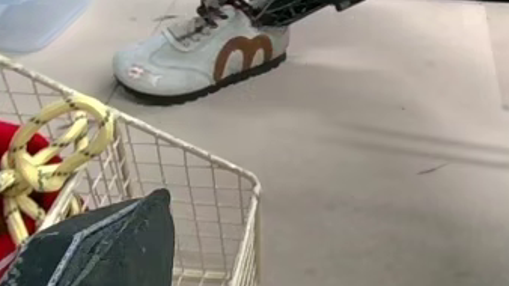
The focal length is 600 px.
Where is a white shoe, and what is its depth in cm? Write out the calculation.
Position in the image: (207, 51)
Endpoints: (181, 22), (223, 86)
Apparent size = √((223 − 181)² + (86 − 22)²) = 77 px
True size ≈ 6.4 cm
Depth = focal length × true size / apparent size = 600 × 6.4 / 77 = 49.9 cm
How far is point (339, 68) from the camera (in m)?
0.549
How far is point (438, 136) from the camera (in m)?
0.476
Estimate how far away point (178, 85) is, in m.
0.497
